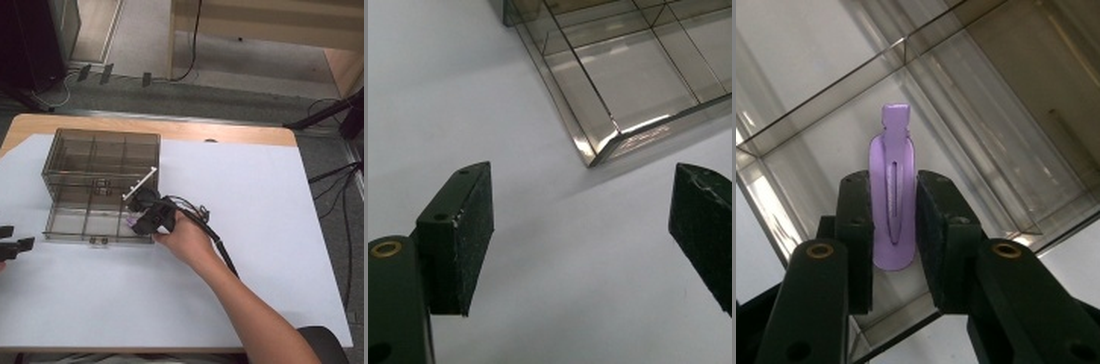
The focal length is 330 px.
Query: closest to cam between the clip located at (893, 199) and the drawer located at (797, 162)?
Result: clip
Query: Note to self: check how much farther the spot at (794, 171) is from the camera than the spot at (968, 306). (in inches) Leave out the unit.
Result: 1.4
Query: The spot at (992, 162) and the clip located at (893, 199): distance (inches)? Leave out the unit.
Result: 1.7
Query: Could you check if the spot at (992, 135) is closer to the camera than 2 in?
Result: No.
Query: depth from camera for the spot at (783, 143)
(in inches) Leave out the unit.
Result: 4.5
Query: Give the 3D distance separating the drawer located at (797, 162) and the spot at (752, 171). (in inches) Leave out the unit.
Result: 0.7
